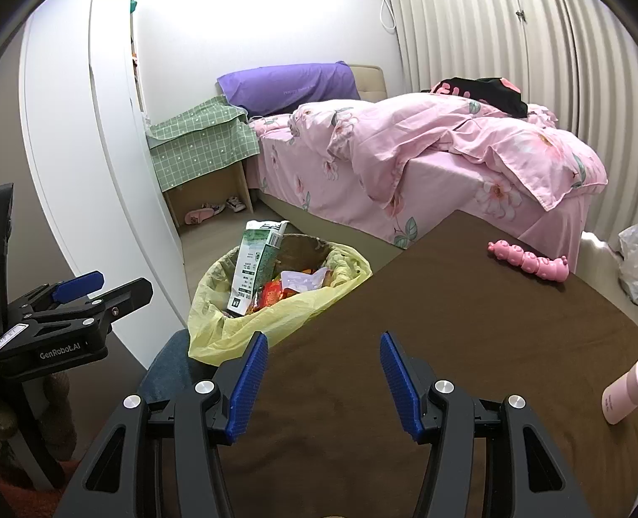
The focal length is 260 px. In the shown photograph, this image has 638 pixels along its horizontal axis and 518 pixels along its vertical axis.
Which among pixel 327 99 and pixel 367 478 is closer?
pixel 367 478

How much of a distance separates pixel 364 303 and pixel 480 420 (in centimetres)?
22.2

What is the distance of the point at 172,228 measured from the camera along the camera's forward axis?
143.2 cm

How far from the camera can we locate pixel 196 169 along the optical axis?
145.4 centimetres

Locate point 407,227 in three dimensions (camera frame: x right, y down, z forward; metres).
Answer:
(0.238, -0.087, 0.665)

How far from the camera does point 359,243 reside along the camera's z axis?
3.026 feet

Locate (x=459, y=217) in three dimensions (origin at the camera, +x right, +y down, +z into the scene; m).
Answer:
(0.249, -0.077, 0.409)

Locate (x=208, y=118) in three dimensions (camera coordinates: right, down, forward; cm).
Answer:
(-68.7, -89.0, 134.0)

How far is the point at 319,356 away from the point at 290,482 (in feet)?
0.40

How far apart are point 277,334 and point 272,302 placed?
66 millimetres

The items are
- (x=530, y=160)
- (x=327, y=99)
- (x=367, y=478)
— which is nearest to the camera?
(x=367, y=478)

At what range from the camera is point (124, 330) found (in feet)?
1.07

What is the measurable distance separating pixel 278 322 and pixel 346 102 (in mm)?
814

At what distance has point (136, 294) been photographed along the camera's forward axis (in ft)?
0.46

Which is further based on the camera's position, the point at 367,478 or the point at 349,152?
the point at 349,152

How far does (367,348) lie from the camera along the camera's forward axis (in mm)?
234

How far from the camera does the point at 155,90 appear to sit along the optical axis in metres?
1.31

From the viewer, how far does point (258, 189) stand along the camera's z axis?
182.7cm

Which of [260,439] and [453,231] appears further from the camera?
[453,231]

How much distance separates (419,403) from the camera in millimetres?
69

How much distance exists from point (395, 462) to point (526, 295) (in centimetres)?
26.7

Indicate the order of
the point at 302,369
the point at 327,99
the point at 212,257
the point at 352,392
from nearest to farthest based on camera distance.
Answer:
the point at 352,392, the point at 302,369, the point at 212,257, the point at 327,99

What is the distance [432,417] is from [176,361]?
0.40 m
